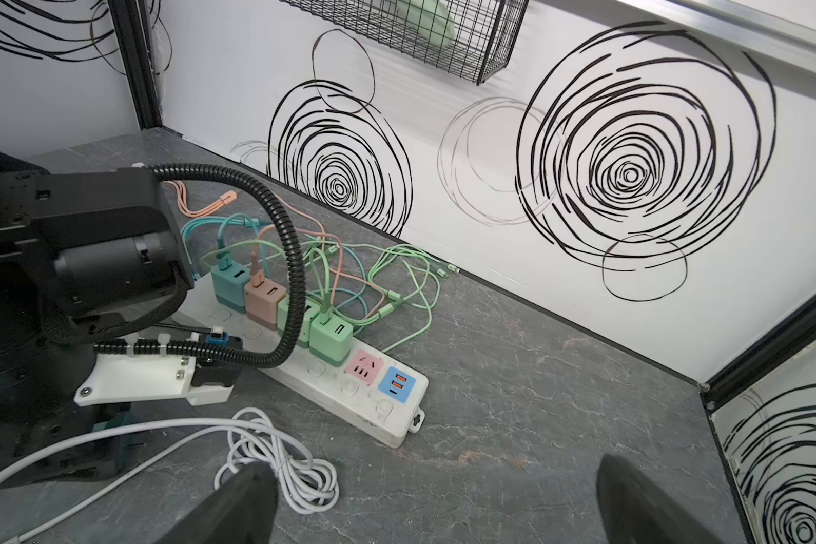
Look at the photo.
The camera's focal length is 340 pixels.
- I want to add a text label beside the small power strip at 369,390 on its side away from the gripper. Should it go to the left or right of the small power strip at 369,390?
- Left.
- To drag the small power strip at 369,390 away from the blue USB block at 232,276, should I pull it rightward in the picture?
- Yes.
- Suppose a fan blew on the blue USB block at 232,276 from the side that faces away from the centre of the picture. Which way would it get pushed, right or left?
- Right.
